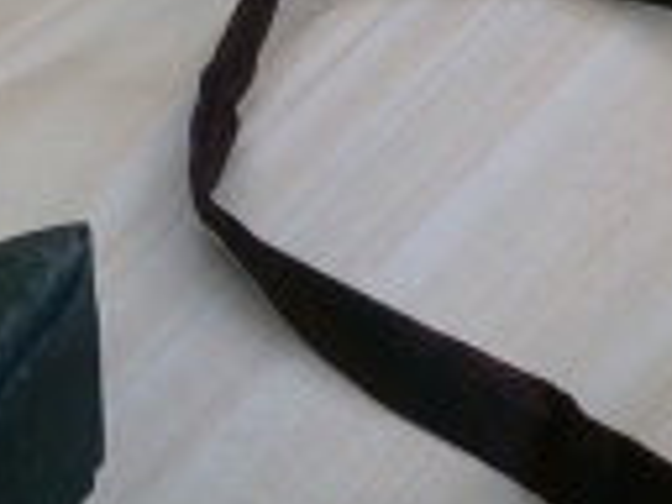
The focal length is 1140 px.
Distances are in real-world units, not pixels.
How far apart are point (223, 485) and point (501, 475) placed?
3.9 cm

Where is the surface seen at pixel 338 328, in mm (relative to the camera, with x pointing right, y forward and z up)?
(0, 167, -11)

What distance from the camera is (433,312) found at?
0.174 metres

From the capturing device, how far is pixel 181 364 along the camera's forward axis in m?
0.169

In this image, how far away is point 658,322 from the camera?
17.4 cm

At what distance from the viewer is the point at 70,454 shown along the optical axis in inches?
3.70

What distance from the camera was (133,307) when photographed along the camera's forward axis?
17.4 centimetres

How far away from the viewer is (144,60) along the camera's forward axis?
7.88 inches

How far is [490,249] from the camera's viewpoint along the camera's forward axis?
0.181 metres

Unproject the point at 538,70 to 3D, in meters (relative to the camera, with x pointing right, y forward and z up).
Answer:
(0.036, 0.200, 0.032)

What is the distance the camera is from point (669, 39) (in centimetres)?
20.5

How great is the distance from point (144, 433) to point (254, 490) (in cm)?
1.8

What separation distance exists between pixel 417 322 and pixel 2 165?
7.5 cm

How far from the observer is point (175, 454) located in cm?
16.2

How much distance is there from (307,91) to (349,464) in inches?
2.68

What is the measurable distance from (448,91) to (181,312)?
0.061 metres

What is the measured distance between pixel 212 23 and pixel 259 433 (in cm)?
8.0

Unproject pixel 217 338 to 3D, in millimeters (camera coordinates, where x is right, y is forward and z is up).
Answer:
(-18, 172, -13)
